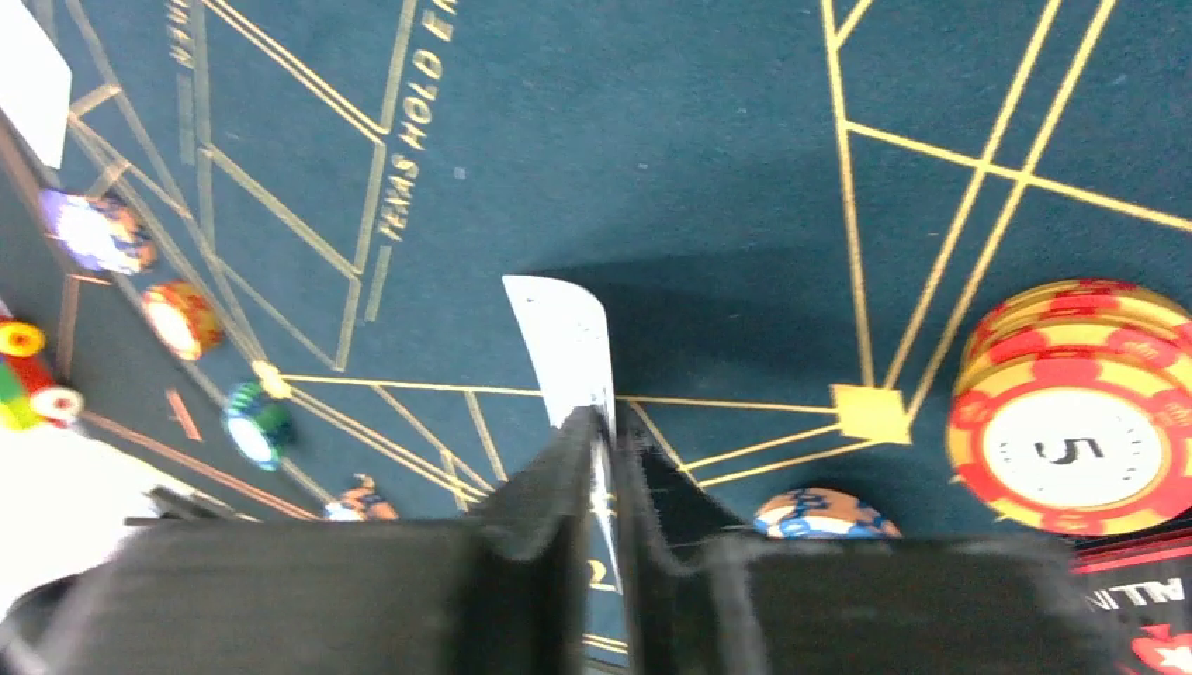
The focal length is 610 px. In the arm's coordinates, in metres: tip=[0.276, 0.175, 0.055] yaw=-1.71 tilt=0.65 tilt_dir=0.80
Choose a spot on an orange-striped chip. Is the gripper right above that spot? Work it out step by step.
Orange-striped chip: pixel (180, 315)
Where the gripper would land: (672, 384)
Gap right in the image ≈ -0.266 m
Gap up in the image ≈ -0.032 m (measured parallel to the ground, though from here the point appears above the landing spot)
Image right, in the arm's axes = (cos(yaw), sin(yaw)) = (cos(-1.71), sin(-1.71)) = (-0.139, -0.990)
Image up, in the arm's axes = (-sin(yaw), cos(yaw)) = (0.990, -0.139)
Move = gap right × image right + gap up × image up = -0.266 × (-0.139, -0.990) + (-0.032) × (0.990, -0.139) = (0.005, 0.268) m
Target = tip + move = (0.276, 0.175) + (0.005, 0.268) = (0.281, 0.443) m
Length of the move = √(0.005² + 0.268²) = 0.268 m
Lined up (within 0.02 m)? 0.268 ≥ 0.02, so no
